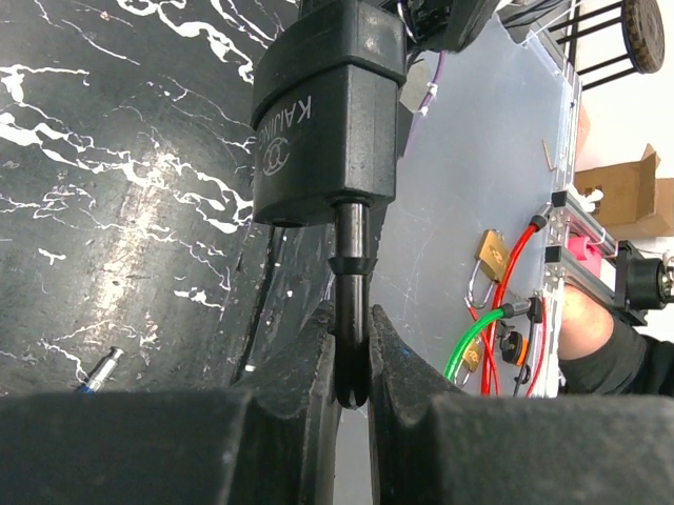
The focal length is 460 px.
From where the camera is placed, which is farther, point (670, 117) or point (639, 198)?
point (670, 117)

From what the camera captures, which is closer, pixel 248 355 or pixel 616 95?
pixel 248 355

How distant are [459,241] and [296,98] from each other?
20.93 inches

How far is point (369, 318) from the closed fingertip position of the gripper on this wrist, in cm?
3.3

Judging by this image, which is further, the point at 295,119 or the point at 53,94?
the point at 53,94

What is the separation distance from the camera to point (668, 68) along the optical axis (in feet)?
7.492

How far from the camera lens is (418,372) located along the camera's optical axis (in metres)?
0.086

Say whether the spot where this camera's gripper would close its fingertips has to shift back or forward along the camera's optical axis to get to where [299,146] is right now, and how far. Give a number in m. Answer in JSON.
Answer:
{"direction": "back", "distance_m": 0.037}

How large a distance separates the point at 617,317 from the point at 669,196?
4.871ft

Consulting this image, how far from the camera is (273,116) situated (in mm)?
122

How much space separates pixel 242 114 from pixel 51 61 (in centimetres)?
14.6

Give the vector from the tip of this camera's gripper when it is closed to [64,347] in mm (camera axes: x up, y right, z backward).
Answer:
(-45, -189, -165)

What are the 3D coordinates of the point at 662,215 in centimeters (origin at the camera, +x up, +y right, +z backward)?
(16.7, 145.3, -194.0)

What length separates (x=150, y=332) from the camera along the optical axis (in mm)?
351

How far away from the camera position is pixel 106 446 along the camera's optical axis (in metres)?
0.032

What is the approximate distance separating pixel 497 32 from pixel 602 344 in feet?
2.085

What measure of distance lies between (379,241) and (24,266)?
32.9 cm

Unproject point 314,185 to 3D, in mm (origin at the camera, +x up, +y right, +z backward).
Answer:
(16, -5, -107)

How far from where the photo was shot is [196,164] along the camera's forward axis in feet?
1.261

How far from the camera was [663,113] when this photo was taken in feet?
7.307

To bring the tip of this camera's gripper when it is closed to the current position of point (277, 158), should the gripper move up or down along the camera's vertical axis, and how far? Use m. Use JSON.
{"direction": "up", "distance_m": 0.043}

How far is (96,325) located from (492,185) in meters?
0.560

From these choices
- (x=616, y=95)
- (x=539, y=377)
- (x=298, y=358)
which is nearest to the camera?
(x=298, y=358)

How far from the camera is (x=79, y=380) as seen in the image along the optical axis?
1.045 feet

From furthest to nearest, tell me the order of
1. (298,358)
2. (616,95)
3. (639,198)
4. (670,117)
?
1. (616,95)
2. (670,117)
3. (639,198)
4. (298,358)

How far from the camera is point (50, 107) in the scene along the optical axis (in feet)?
1.050

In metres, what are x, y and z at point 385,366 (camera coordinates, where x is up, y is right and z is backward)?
(-0.023, 0.010, -0.090)
